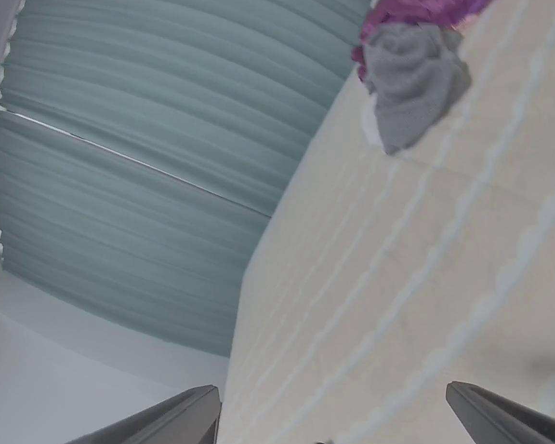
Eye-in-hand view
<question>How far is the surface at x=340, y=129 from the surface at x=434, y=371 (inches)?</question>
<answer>29.5 in</answer>
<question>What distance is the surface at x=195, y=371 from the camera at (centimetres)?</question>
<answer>210.7 cm</answer>
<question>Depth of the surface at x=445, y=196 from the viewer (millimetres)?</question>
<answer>215 mm</answer>
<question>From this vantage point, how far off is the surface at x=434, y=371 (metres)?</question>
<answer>0.143 m</answer>
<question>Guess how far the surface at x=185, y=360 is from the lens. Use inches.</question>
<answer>85.5 in</answer>
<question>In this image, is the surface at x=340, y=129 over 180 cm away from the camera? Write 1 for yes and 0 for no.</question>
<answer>0</answer>
